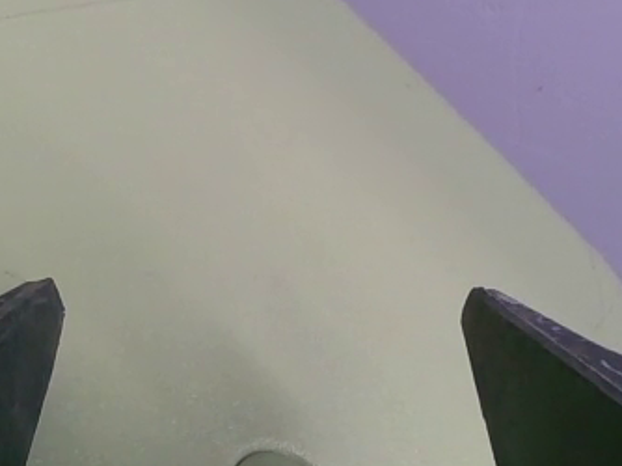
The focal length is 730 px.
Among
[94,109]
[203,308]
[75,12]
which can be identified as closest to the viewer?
[203,308]

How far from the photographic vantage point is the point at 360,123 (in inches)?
11.22

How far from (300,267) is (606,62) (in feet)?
1.430

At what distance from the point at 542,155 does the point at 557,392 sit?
52.8 cm

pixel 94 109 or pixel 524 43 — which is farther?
pixel 524 43

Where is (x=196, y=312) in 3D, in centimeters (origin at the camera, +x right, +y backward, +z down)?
(-2.9, -18.1, 2.0)

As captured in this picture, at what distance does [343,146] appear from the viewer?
0.268 meters

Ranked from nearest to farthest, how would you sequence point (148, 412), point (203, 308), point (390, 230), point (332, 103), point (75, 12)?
point (148, 412) < point (203, 308) < point (75, 12) < point (390, 230) < point (332, 103)

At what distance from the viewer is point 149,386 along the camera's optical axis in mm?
161

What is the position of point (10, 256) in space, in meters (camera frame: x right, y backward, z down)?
(-0.068, -0.160, 0.005)

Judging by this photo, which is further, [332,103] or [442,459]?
[332,103]

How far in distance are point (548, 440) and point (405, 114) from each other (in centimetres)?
21.6

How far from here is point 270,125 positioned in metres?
0.249

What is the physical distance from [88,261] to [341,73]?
0.538 ft

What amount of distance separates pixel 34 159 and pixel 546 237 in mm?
218

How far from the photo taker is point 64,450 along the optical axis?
0.143 m

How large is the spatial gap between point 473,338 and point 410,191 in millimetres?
132

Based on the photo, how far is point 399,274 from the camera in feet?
0.781

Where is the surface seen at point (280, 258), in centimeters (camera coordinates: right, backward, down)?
(-0.9, -21.1, 0.7)

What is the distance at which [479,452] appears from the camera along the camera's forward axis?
0.688 feet

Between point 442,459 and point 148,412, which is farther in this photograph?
point 442,459

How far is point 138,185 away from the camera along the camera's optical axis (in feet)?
0.643

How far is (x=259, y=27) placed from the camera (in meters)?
0.288
